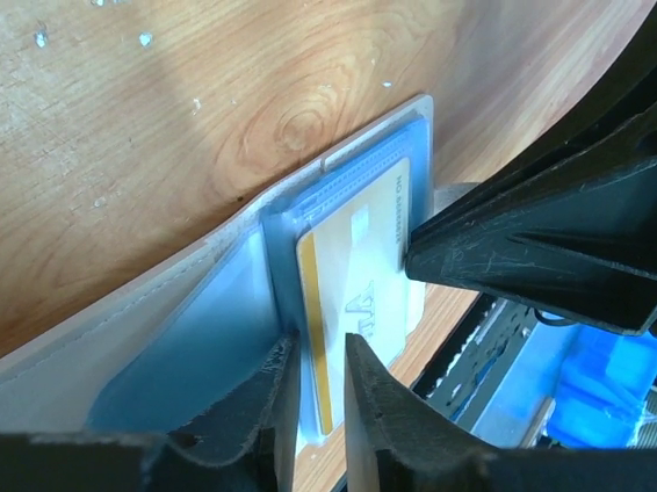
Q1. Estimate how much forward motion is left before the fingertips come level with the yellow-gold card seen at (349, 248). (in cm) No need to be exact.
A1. The yellow-gold card seen at (349, 248) is 2 centimetres ahead.

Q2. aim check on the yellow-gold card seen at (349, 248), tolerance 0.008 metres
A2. No

